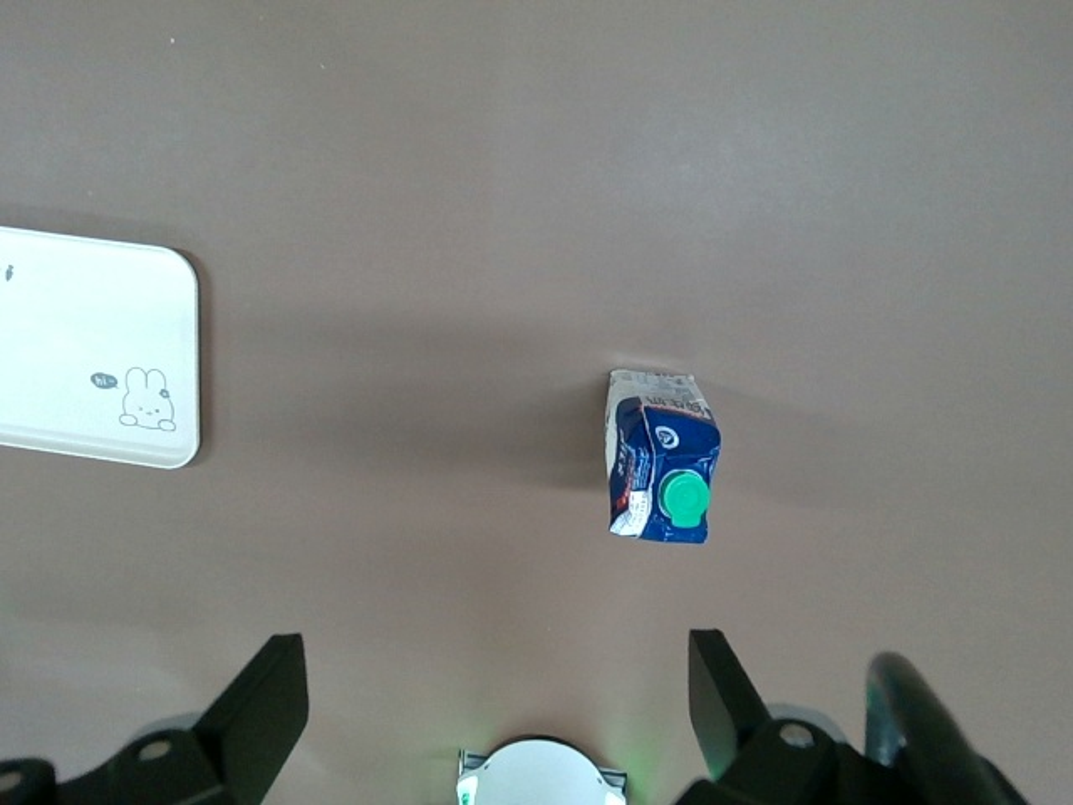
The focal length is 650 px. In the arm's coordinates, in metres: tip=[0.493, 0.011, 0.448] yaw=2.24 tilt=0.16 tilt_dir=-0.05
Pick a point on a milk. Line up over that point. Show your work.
Milk: pixel (663, 477)
Going straight down, the gripper lands at: (576, 353)
Offset right in the image ≈ 0.065 m
Offset up in the image ≈ -0.047 m
Image right, in the arm's axes = (cos(yaw), sin(yaw)) = (cos(2.24), sin(2.24)) = (-0.620, 0.784)
Image up, in the arm's axes = (-sin(yaw), cos(yaw)) = (-0.784, -0.620)
Move = offset right * image right + offset up * image up = 0.065 * (-0.620, 0.784) + (-0.047) * (-0.784, -0.620) = (-0.003, 0.080) m
Target = tip + move = (0.493, 0.011) + (-0.003, 0.080) = (0.490, 0.091) m
Distance to move = sqrt((-0.003)^2 + 0.080^2) = 0.080 m
Lined up before the move (within 0.02 m)? 0.080 >= 0.02, so no
